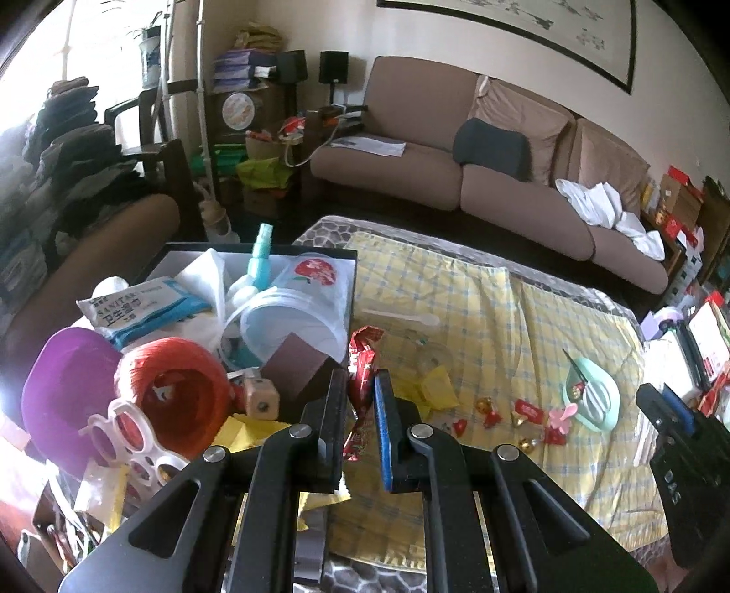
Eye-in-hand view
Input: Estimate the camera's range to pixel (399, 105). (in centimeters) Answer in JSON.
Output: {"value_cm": 125}
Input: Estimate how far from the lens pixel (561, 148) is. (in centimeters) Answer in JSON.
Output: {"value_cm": 108}
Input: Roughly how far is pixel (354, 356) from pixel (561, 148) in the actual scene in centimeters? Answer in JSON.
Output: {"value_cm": 172}
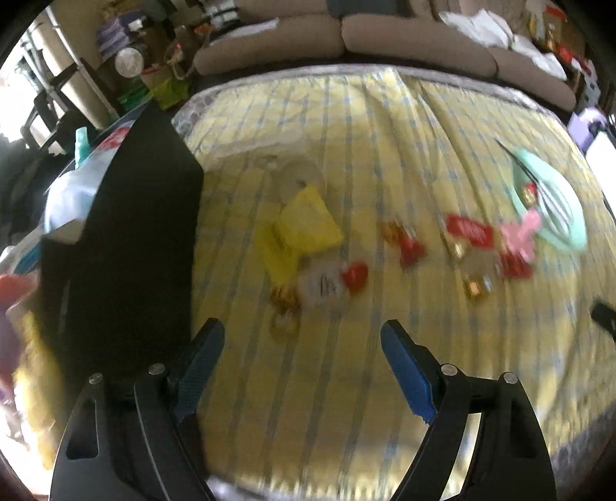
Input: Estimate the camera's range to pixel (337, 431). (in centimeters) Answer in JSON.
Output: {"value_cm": 13}
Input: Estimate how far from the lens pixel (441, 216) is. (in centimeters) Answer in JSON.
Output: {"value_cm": 18}
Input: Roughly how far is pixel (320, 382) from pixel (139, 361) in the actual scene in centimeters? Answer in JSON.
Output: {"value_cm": 12}
